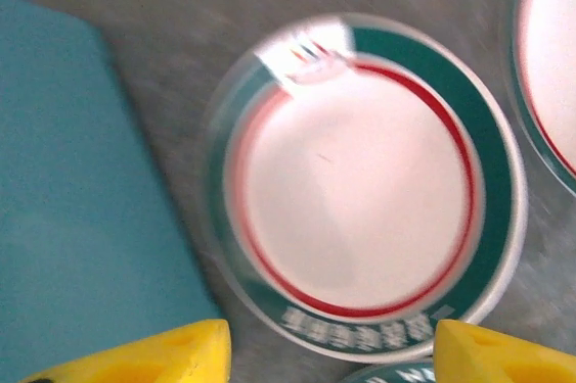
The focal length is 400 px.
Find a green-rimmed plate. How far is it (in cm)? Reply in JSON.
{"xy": [364, 197], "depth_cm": 21.9}
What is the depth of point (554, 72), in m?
0.17
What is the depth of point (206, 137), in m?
0.27
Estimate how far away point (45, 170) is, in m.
0.21
